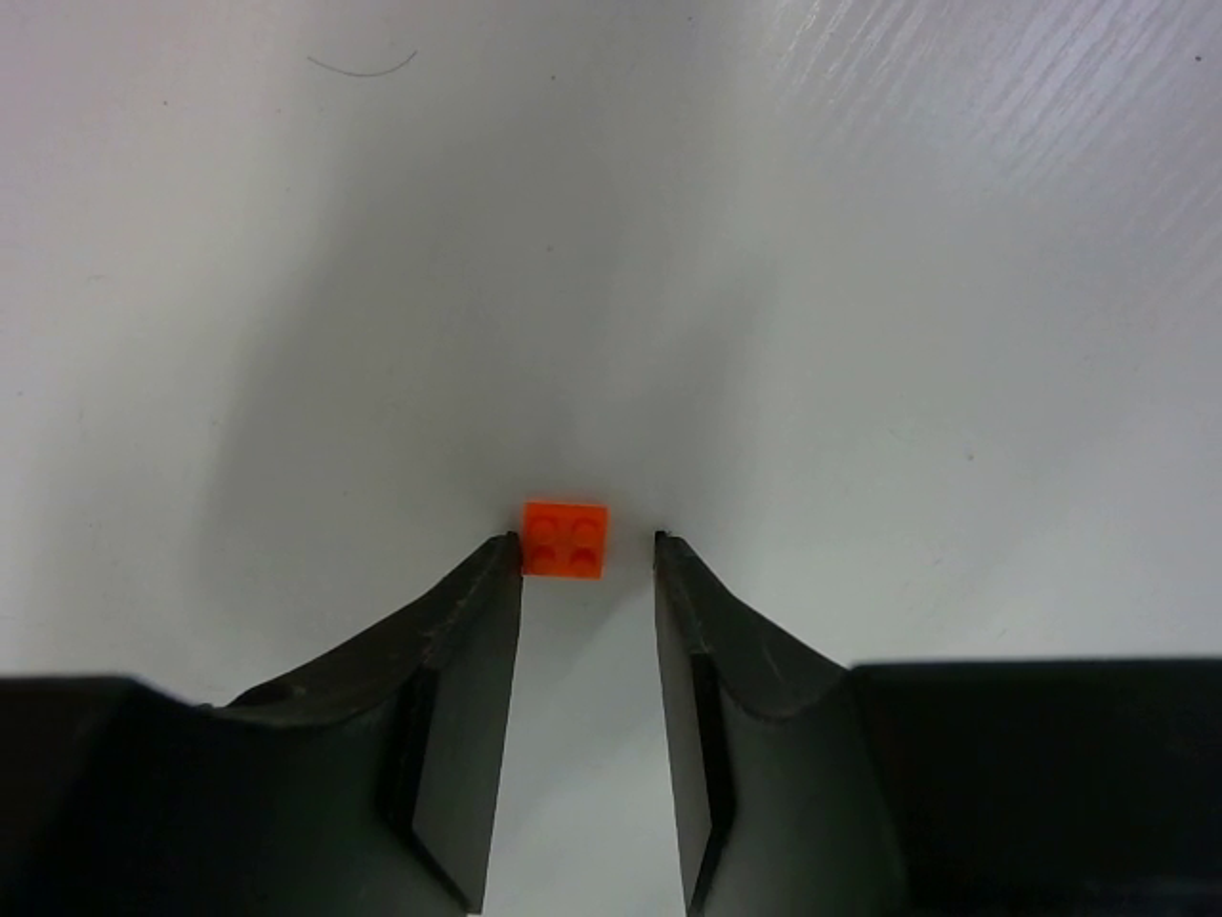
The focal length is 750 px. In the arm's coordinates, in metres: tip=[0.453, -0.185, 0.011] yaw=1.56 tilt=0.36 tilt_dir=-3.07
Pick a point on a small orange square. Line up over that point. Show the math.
Small orange square: at (562, 533)
Spot straight below the gripper: (584, 552)
Error right in the image: about -0.004 m
Error up in the image: about 0.004 m
Image right, in the arm's axes = (cos(yaw), sin(yaw)) = (cos(1.56), sin(1.56)) = (0.011, 1.000)
Image up, in the arm's axes = (-sin(yaw), cos(yaw)) = (-1.000, 0.011)
Move = error right * image right + error up * image up = -0.004 * (0.011, 1.000) + 0.004 * (-1.000, 0.011) = (-0.004, -0.004) m
New position = tip + move = (0.453, -0.185) + (-0.004, -0.004) = (0.449, -0.189) m
Distance to move = sqrt((-0.004)^2 + (-0.004)^2) = 0.006 m
Lined up before the move (within 0.02 m)? 0.006 < 0.02, so yes
